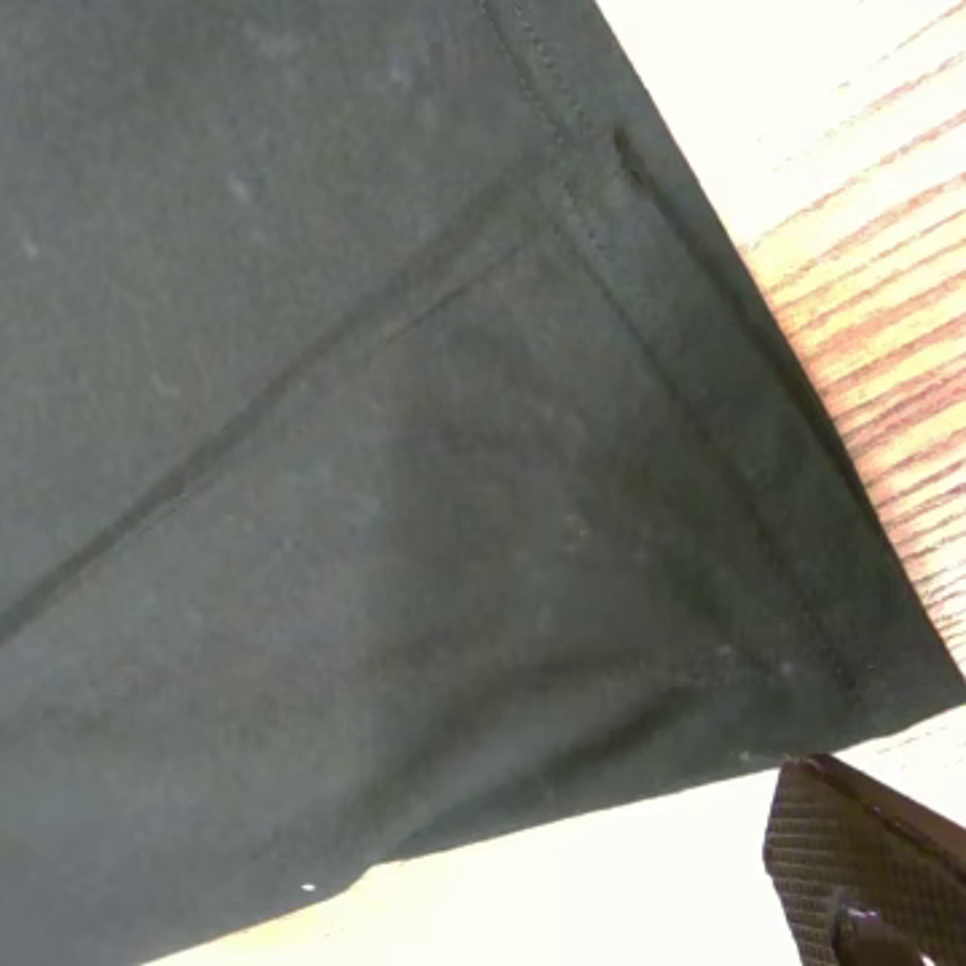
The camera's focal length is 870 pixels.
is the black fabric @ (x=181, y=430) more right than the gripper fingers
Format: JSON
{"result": false}

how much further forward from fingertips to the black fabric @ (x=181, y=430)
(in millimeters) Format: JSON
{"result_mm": 131}

